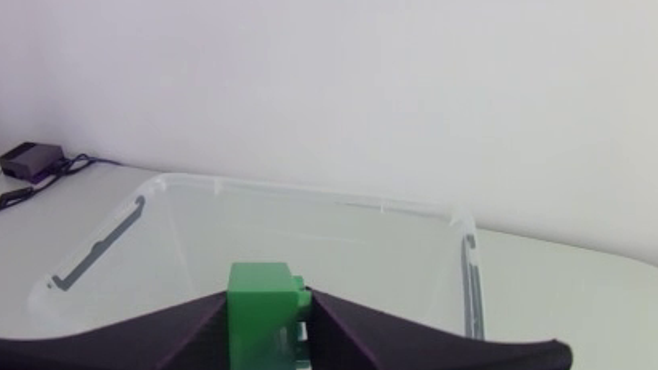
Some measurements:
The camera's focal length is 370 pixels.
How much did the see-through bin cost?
The photo can't show what the bin cost, so I can't tell.
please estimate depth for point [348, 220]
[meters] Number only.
0.292
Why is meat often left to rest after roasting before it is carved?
Resting helps the meat keep more of its juices when it is cut.
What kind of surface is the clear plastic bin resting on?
It rests on a plain, whitish flat surface next to a white wall.
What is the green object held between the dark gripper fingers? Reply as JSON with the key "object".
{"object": "toy building brick"}
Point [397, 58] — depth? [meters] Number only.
0.470
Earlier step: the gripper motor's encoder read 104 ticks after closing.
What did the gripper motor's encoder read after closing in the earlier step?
The encoder read 104 ticks after closing.
